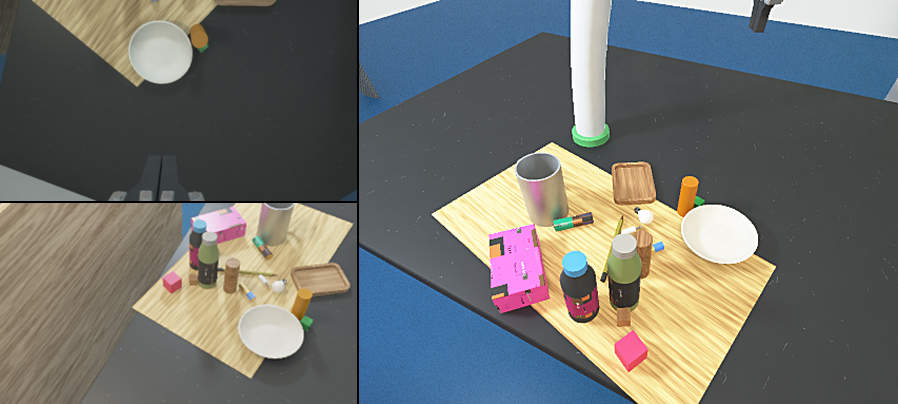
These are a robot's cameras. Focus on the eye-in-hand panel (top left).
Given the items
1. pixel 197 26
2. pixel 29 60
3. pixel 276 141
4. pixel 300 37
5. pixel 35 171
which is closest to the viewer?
pixel 197 26

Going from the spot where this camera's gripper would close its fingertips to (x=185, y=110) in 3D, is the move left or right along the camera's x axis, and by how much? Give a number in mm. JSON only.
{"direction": "right", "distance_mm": 28}

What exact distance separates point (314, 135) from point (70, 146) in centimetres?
65.6

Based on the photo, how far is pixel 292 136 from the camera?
1.807 ft

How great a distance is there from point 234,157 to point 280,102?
199mm

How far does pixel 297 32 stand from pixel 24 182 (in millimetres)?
814

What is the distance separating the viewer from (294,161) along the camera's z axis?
59.3 cm

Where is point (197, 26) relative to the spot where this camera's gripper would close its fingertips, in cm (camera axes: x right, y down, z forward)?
(4.7, -18.0, 24.9)

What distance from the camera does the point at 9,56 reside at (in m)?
0.459

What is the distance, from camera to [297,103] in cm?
50.3

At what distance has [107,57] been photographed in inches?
17.93

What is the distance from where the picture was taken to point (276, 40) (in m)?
0.433

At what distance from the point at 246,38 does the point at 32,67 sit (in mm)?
473

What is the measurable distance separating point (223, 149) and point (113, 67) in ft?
1.171

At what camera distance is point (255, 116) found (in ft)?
1.715

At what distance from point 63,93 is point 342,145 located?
73.0 cm

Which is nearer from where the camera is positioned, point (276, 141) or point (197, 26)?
point (197, 26)

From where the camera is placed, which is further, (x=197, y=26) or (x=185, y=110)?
(x=185, y=110)

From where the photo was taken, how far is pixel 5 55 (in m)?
1.318

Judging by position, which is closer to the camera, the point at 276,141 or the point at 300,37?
the point at 300,37

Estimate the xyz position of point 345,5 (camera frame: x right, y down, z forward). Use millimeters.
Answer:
(319, -180, 400)

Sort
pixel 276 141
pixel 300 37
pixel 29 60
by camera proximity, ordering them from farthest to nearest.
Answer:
pixel 276 141
pixel 29 60
pixel 300 37

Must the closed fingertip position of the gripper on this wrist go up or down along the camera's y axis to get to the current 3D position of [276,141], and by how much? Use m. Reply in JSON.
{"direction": "down", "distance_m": 0.066}

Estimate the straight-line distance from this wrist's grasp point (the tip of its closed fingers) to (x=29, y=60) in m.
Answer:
0.470

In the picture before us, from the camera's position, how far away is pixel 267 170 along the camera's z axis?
0.611 meters

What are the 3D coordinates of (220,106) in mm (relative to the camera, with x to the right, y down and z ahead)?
(104, 14, 511)

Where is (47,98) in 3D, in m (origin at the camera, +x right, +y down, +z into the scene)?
(-0.317, -0.005, 0.508)
